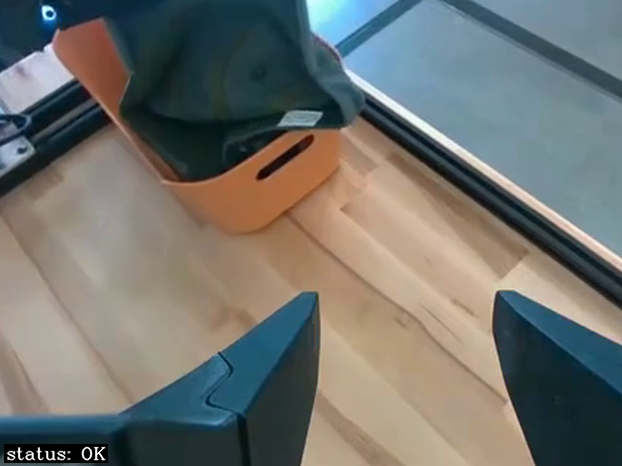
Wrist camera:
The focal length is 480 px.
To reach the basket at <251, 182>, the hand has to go left.
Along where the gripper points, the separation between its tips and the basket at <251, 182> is 29.6 centimetres.
